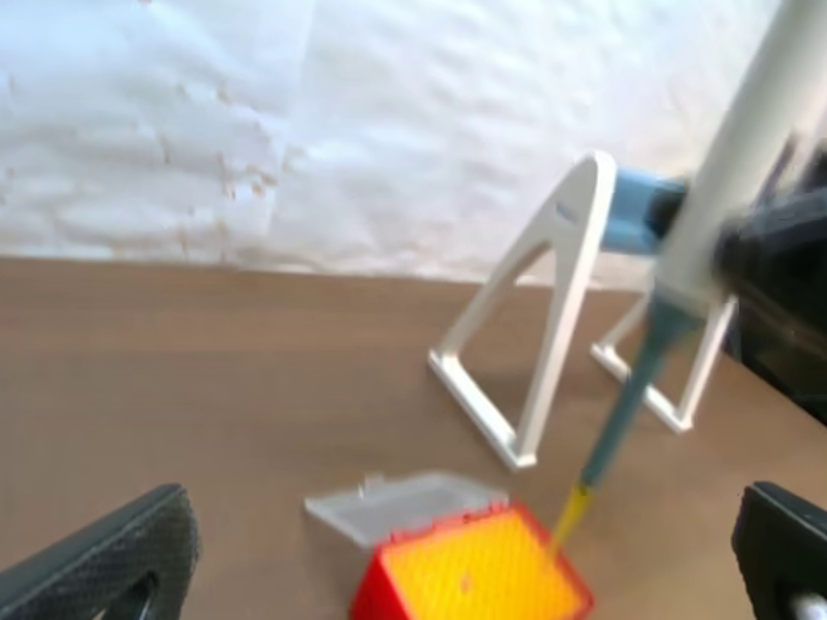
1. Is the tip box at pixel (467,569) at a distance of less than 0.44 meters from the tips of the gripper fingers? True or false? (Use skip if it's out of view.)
true
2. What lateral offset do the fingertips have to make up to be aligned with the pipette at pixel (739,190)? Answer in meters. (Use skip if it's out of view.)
Just about 0.081 meters to the right.
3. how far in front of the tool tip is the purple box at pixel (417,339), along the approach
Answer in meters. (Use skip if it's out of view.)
skip
